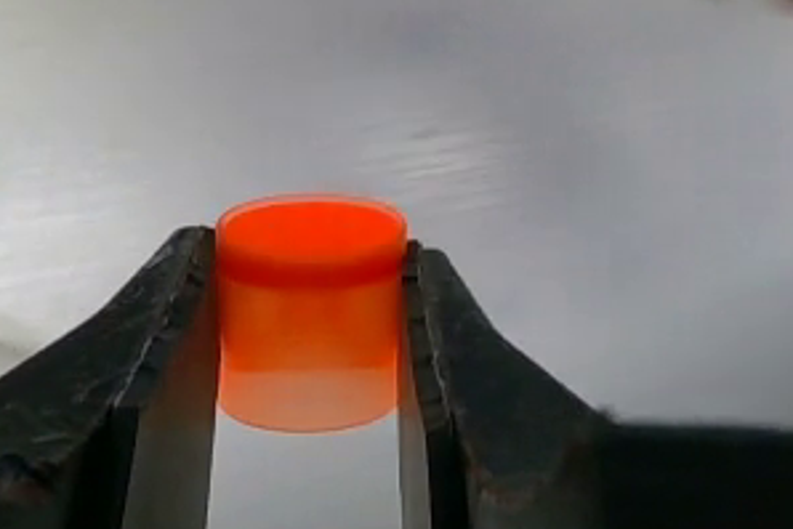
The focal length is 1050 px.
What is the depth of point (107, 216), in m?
0.26
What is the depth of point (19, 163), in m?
0.25
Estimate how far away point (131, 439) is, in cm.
8.3
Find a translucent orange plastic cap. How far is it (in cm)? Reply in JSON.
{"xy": [307, 344], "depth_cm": 13.5}
